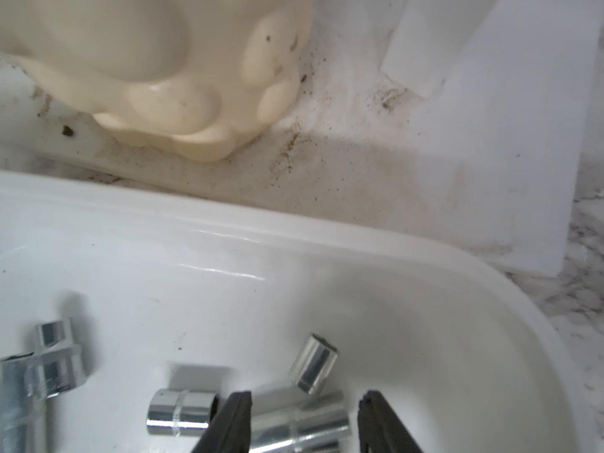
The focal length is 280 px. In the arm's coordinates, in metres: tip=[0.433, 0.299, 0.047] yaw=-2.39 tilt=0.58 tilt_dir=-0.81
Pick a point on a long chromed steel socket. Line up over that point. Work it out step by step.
Long chromed steel socket: pixel (305, 424)
Spot straight below the gripper: (298, 384)
Gap right in the image ≈ 0.002 m
Gap up in the image ≈ -0.014 m
Image right, in the arm's axes = (cos(yaw), sin(yaw)) = (cos(-2.39), sin(-2.39)) = (-0.731, -0.683)
Image up, in the arm's axes = (-sin(yaw), cos(yaw)) = (0.683, -0.731)
Move = gap right × image right + gap up × image up = 0.002 × (-0.731, -0.683) + (-0.014) × (0.683, -0.731) = (-0.011, 0.009) m
New position = tip + move = (0.433, 0.299) + (-0.011, 0.009) = (0.422, 0.308) m
Distance to move = √((-0.011)² + 0.009²) = 0.014 m
Already lined up (within 0.02 m)? 0.014 < 0.02, so yes
